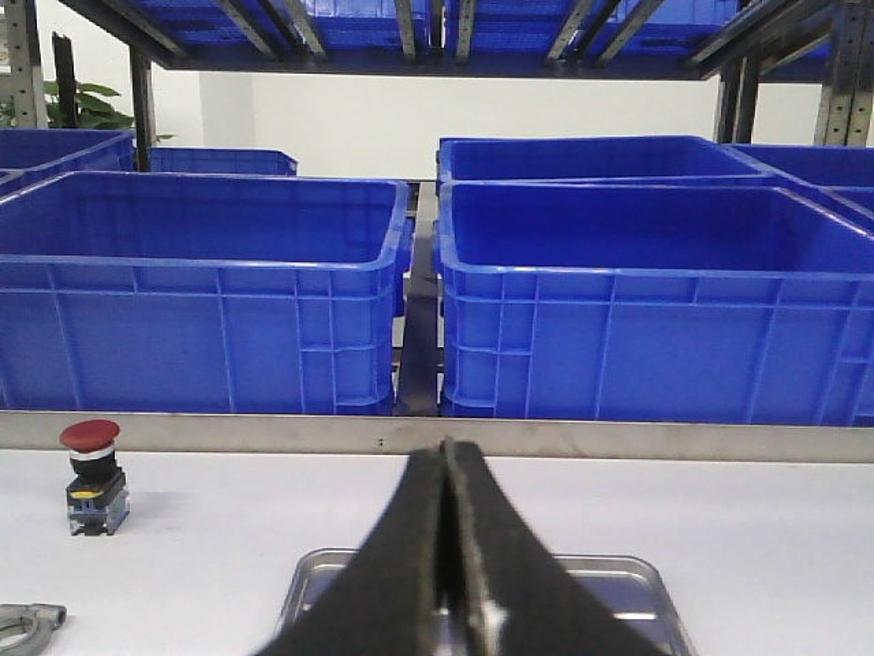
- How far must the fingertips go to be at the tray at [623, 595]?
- It's 34 centimeters.
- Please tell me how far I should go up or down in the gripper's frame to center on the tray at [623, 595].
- The gripper should go 23 centimeters down.
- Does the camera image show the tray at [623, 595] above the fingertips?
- No.
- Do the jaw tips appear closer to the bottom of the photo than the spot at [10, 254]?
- Yes.
